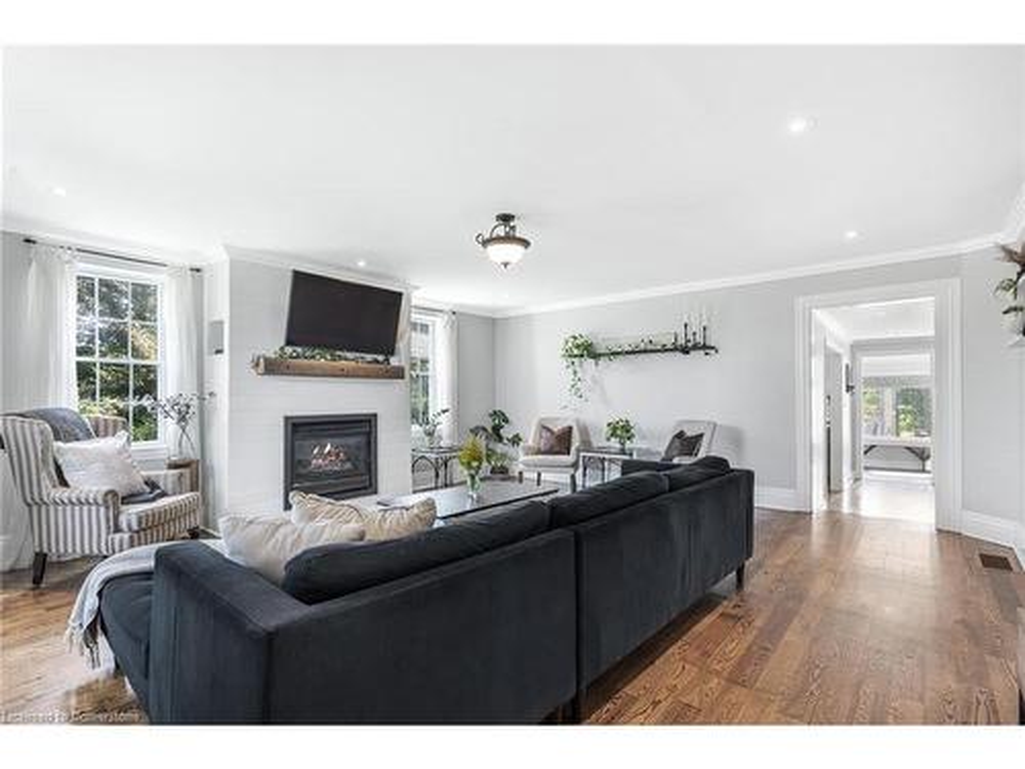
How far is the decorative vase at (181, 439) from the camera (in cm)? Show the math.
Edges: (182, 426), (182, 459)
Real size: about 28.2 cm
Size in the image = 459 - 426 = 33 px
Focal length: about 520 px
Distance from the camera = focal length * real size / size in the image = 520 * 28.2 / 33 = 444.4 cm
